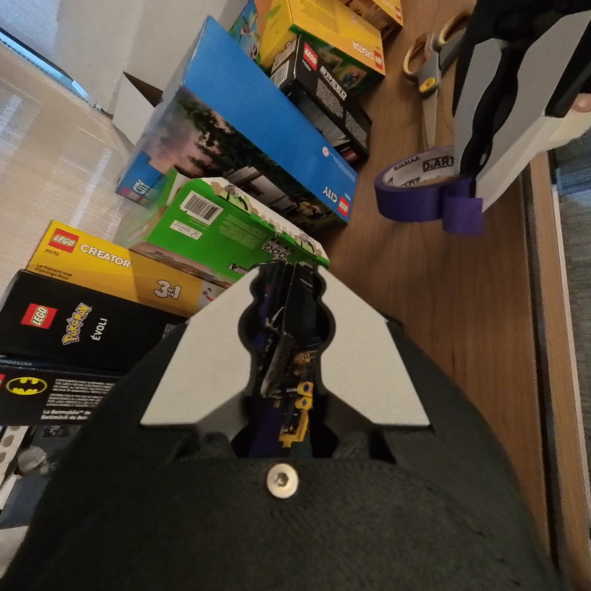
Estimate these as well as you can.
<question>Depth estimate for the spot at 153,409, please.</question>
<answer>It's roughly 6.7 centimeters from the lens.</answer>
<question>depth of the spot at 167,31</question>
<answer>About 41.9 centimeters from the camera.</answer>
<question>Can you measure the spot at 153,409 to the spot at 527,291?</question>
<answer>I'd say 23.8 centimeters.</answer>
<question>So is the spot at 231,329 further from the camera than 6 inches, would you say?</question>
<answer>no</answer>
